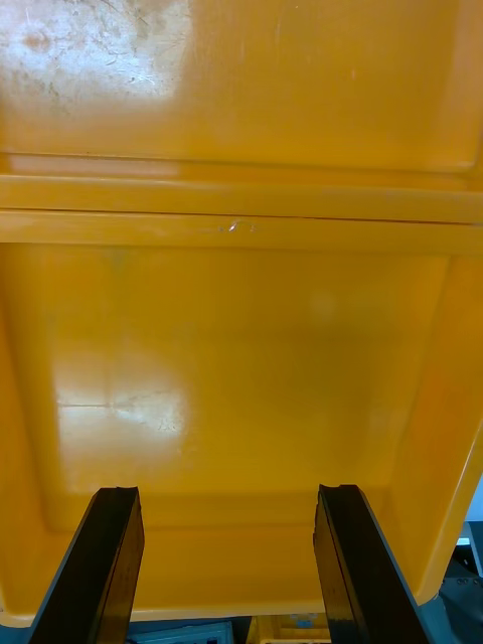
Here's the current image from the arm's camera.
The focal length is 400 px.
- Depth reading at point (200, 213) in metres?
- 0.181 metres
- I want to know how far the yellow plastic bin near (243, 352) is from the camera. Report lengths in metres.
- 0.283 metres
- camera to point (117, 68) distance pls
Report lengths in metres.
- 0.210 metres
- Checking: how far is point (344, 94) from my camera right now in metres?
- 0.222 metres
- Am I right that point (458, 400) is closer to the camera than point (255, 184), or not? True or false?
- False
- Please identify which of point (170, 597) and point (257, 131) is nearest the camera.
- Point (257, 131)
- distance point (200, 213) and the yellow plastic bin near (243, 352)
Report lengths in metres.
- 0.128 metres
